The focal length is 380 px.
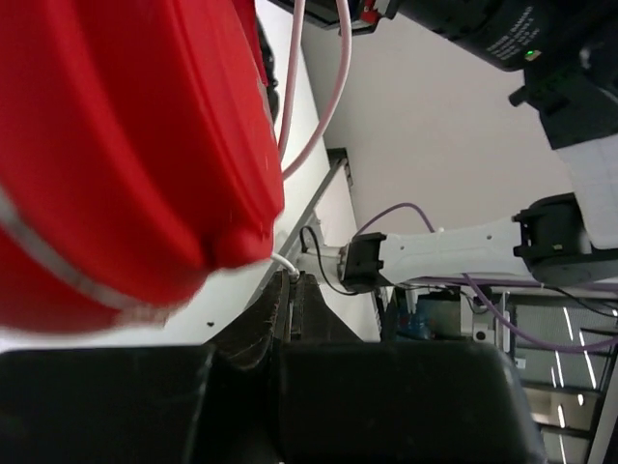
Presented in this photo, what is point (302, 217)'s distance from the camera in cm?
69.1

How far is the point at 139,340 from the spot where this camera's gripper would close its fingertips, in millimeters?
274

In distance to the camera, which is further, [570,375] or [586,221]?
[570,375]

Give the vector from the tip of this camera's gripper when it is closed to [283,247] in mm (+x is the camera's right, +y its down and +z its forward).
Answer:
(-42, 7, 477)

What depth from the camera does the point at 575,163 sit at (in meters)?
0.29

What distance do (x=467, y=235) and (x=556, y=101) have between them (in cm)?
27.9

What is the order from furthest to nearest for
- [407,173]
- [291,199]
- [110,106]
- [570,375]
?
[570,375]
[407,173]
[291,199]
[110,106]

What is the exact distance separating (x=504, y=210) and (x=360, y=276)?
0.43 meters

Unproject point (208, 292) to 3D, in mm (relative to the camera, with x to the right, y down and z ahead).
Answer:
(-124, 71, 450)

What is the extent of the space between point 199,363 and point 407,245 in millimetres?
541

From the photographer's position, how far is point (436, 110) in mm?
778

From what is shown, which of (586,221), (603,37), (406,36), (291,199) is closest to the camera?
(603,37)

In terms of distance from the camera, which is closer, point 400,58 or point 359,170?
point 400,58

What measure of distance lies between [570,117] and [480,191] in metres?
0.62

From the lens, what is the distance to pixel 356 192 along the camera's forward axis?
93.7cm

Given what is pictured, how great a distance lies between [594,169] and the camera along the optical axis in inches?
11.68

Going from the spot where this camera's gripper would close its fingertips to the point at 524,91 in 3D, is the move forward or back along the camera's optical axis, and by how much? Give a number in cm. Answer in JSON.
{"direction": "forward", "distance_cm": 9.3}

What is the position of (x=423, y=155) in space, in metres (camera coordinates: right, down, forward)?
(0.245, -0.171, 0.836)

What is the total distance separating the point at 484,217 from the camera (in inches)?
33.43

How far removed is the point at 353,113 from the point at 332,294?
39.9cm

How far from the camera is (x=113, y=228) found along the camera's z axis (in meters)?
0.07

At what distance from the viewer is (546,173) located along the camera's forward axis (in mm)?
749

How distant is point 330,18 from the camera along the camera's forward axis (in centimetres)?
19.9

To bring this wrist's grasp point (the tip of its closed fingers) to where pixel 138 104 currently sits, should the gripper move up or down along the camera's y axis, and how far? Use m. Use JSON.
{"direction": "up", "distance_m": 0.040}

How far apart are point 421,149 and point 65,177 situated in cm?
83.6

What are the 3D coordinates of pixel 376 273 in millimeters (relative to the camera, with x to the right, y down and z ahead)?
(95, 61, 569)

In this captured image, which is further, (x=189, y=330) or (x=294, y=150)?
(x=294, y=150)
